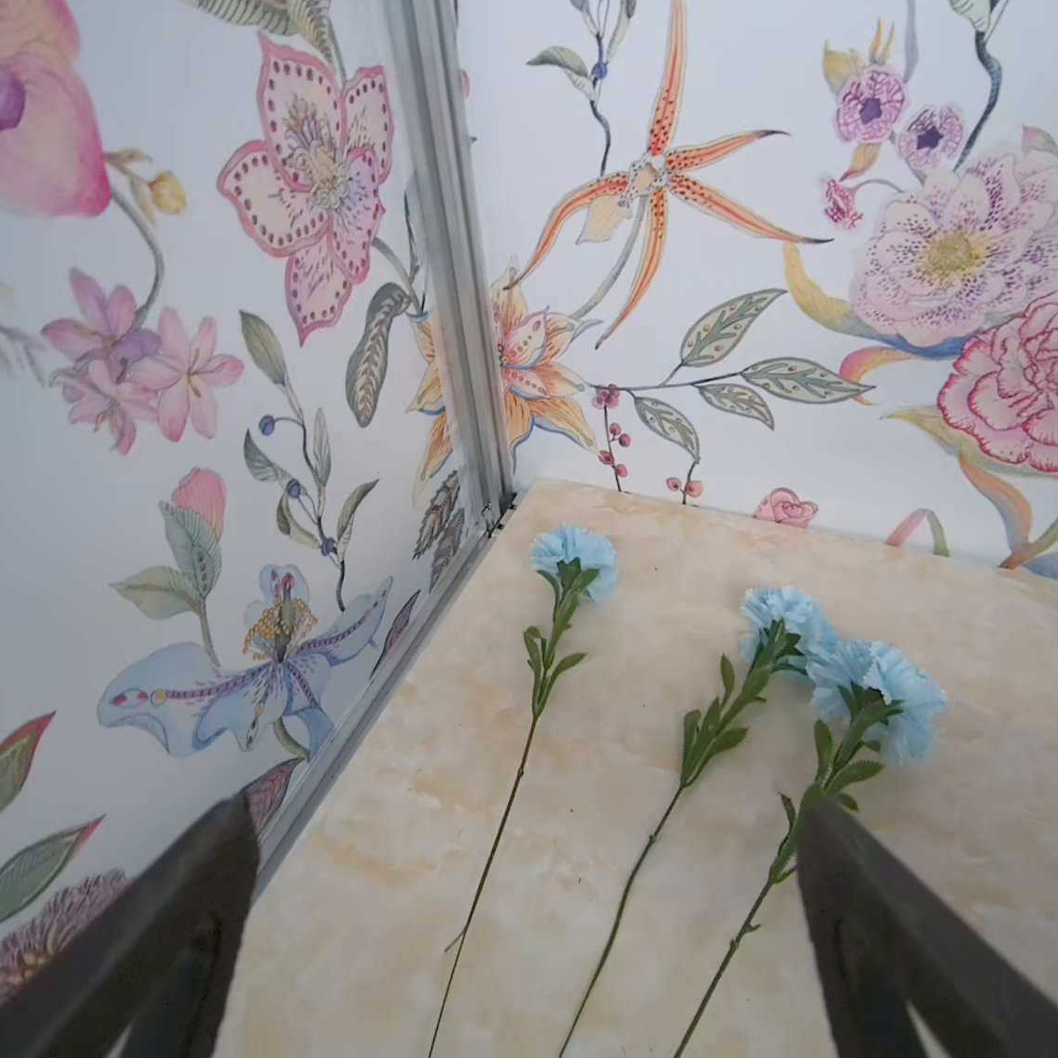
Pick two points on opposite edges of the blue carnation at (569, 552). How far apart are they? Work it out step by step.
True size ~ 6.6 cm
Endpoints: (539, 535), (616, 579)
Size in the image = sqrt((616 - 539)**2 + (579 - 535)**2) = 89 px
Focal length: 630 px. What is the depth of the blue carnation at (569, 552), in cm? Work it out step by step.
Depth = focal length * true size / size in the image = 630 * 6.6 / 89 = 46.7 cm
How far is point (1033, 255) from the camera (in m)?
0.379
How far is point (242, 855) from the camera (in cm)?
9.3
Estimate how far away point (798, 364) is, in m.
0.472
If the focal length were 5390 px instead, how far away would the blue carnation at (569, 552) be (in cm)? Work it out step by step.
Depth = focal length * true size / size in the image = 5390 * 6.6 / 89 = 399.7 cm
